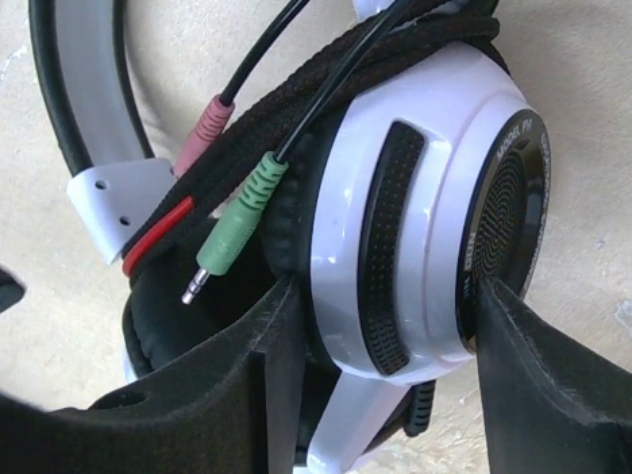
Verify: the surface at column 463, row 415 has smaller depth from the camera than the surface at column 538, row 384.
Answer: No.
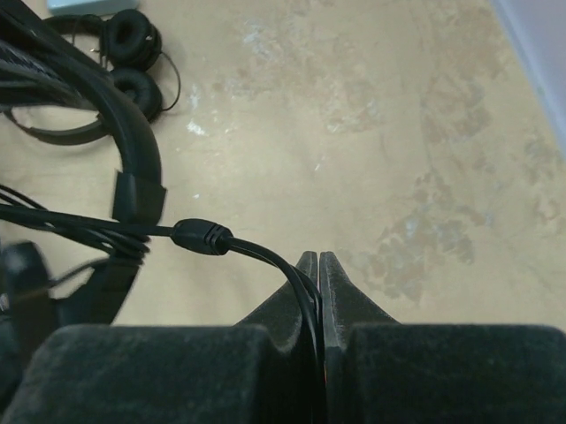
Verify: the surface at column 105, row 238 has smaller depth from the camera than the surface at column 157, row 87.
Answer: Yes.
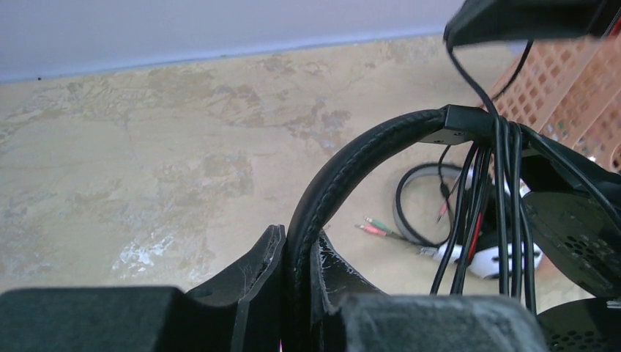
Verify: the surface at column 120, row 218 has smaller depth from the camera than the surface at column 589, row 213.
Answer: No.
